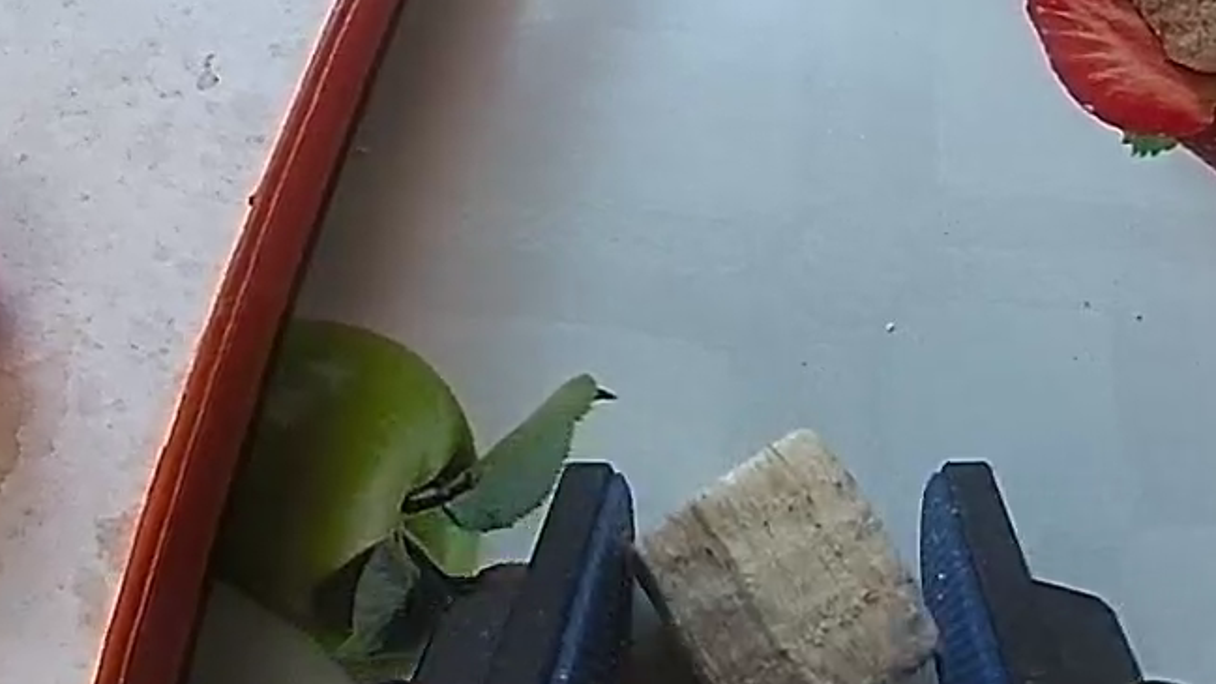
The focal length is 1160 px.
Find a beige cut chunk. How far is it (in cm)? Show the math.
Position in the image: (789, 593)
Endpoints: (685, 653), (888, 534)
Size in the image = √((888 − 685)² + (653 − 534)²) = 235 px
True size ≈ 2.3 cm
Distance = focal length × true size ÷ size in the image = 1160 × 2.3 ÷ 235 = 11.4 cm
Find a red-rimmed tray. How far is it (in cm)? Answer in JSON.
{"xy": [368, 14], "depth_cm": 13.6}
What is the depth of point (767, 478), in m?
0.110
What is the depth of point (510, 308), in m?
0.143
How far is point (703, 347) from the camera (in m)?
0.142
